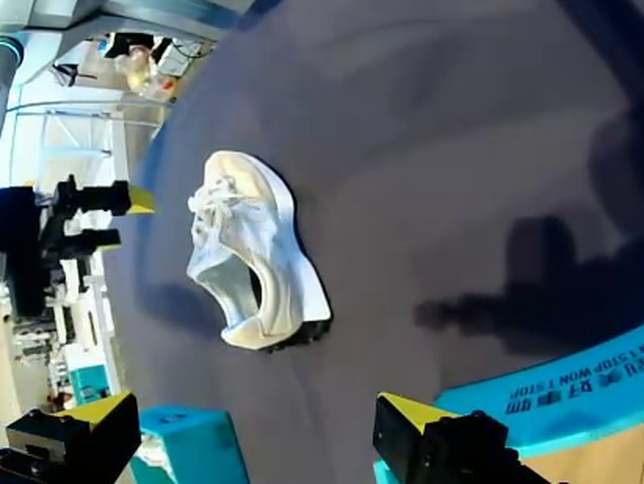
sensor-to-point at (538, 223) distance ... 247 millimeters.
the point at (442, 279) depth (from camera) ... 306 millimeters.
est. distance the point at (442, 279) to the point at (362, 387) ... 157 millimeters.
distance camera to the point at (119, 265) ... 902 millimeters.
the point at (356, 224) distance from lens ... 368 millimeters.
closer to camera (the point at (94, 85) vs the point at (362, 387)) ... The point at (362, 387).
